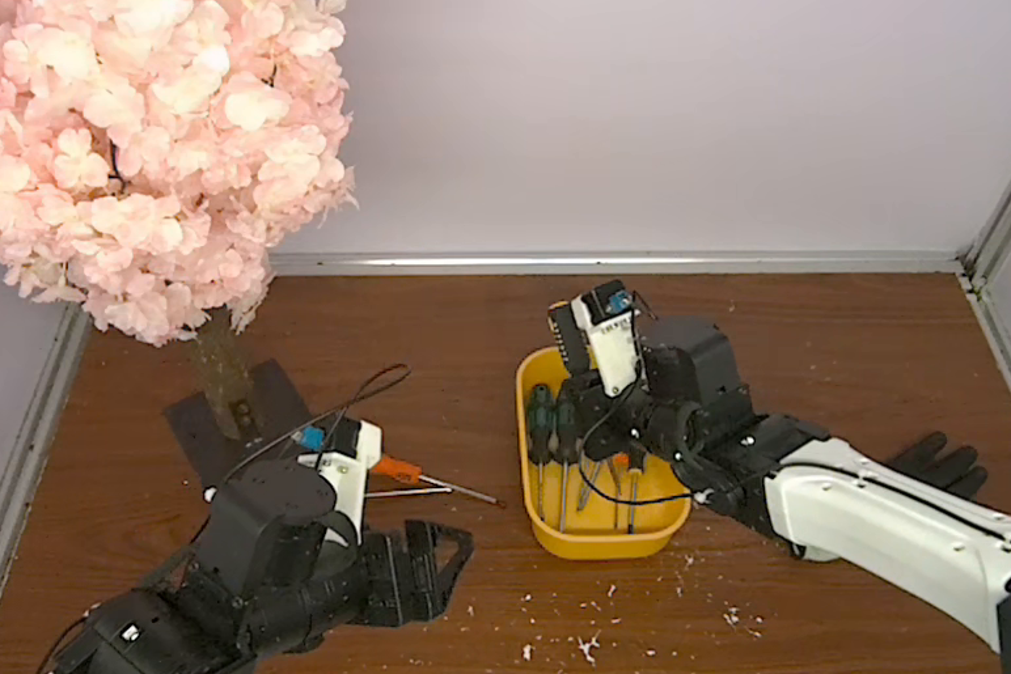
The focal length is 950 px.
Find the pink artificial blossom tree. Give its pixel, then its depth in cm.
(115, 93), 59.1 cm
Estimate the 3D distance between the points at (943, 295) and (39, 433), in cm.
113.3
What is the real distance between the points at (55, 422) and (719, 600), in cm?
76.9
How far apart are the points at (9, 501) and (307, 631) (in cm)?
63.5
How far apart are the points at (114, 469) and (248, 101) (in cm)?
59.1
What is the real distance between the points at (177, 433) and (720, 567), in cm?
60.8
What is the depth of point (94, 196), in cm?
60.4
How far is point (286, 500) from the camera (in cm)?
54.9
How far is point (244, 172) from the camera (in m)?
0.696
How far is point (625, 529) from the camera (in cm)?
98.4
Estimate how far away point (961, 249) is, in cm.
126.8
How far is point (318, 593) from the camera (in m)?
0.605
